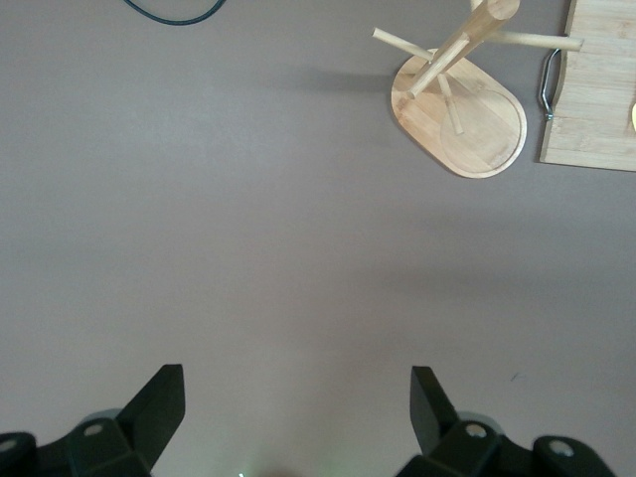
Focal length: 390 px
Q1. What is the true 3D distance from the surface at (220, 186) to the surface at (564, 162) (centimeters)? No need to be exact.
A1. 53 cm

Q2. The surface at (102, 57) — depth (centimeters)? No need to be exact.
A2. 58 cm

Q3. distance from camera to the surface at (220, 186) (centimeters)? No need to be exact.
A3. 61 cm

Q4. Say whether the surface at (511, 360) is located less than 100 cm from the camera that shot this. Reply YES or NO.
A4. YES

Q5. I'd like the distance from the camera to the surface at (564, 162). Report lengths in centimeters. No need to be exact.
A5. 57 cm

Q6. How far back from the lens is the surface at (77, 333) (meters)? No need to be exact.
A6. 0.67 m

